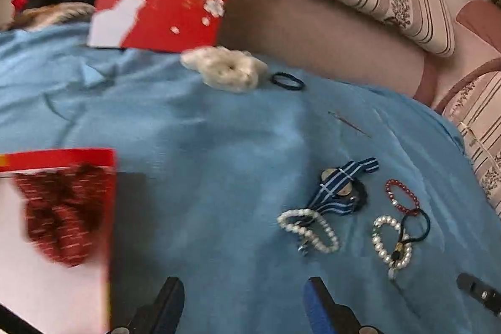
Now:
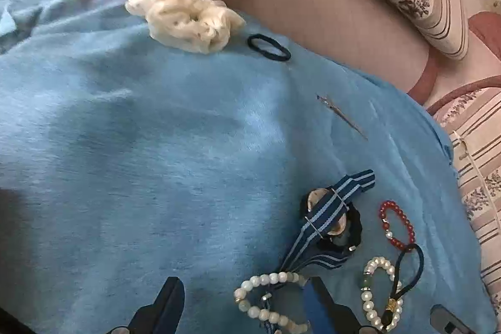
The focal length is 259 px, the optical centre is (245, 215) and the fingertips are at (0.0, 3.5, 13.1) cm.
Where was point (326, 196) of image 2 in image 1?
[334, 173]
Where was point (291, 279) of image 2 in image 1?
[313, 215]
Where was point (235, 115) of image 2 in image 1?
[269, 129]
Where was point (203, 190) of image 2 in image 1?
[254, 171]
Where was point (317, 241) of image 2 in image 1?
[330, 198]
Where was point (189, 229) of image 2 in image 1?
[248, 191]
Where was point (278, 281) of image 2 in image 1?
[304, 214]
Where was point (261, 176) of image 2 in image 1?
[289, 162]
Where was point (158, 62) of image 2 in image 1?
[214, 100]
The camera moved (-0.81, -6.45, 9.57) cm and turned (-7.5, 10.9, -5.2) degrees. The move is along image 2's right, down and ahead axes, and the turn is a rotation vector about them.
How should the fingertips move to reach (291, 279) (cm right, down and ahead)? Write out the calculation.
Same point in image 1: (313, 215)
Lens distortion: small
With the camera's turn undone = (313, 215) rotated by (7.5, -10.9, 5.2) degrees = (264, 185)
Parallax in y = 185 - 279 = -94 px
Pixels from centre = 185 - 215 = -30 px
Depth = (focal length · move down - pixels from centre · move ahead) / parallax = (259 · (-6.45) - (-30) · 9.57) / (-94) = (-1670.55 - (-287.1)) / (-94) = -1383.45 / (-94) = 14.7 cm
Right of the camera ≈ 2.7 cm
Down from the camera ≈ 3.8 cm
Offset = (right, down, depth) - fingertips = (2.7, 3.8, 14.7) - (0.0, 3.5, 13.1) = (2.7, 0.3, 1.6) cm
Between the fingers? maybe
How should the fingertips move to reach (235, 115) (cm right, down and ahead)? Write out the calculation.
Same point in image 1: (269, 129)
Lens distortion: small
With the camera's turn undone = (269, 129) rotated by (7.5, -10.9, 5.2) degrees = (229, 90)
Parallax in y = 90 - 115 = -25 px
Pixels from centre = 90 - 215 = -125 px
Depth = (focal length · move down - pixels from centre · move ahead) / parallax = (259 · (-6.45) - (-125) · 9.57) / (-25) = (-1670.55 - (-1196.25)) / (-25) = -474.3 / (-25) = 19.0 cm
Right of the camera ≈ -0.8 cm
Down from the camera ≈ -7.7 cm
Offset = (right, down, depth) - fingertips = (-0.8, -7.7, 19.0) - (0.0, 3.5, 13.1) = (-0.8, -11.2, 5.9) cm
Between the fingers? no
